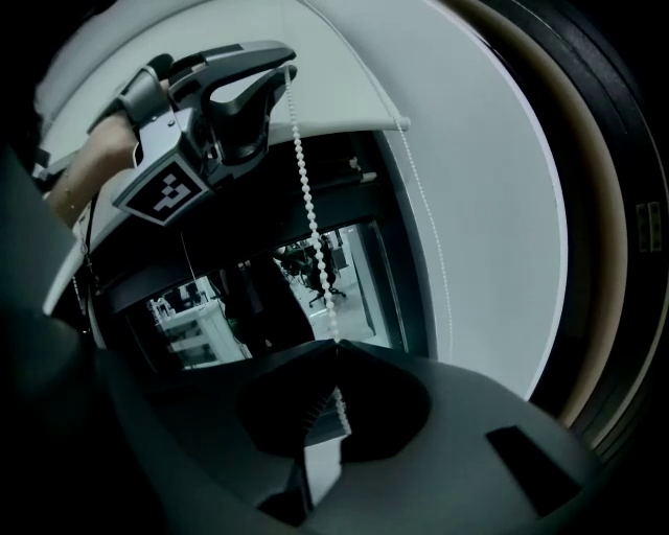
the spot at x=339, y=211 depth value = 31 centimeters
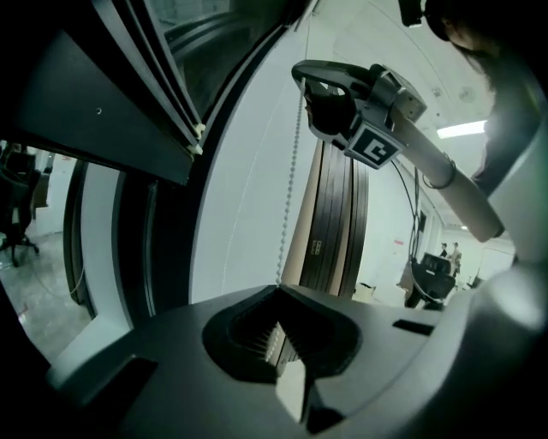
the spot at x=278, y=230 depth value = 37 centimeters
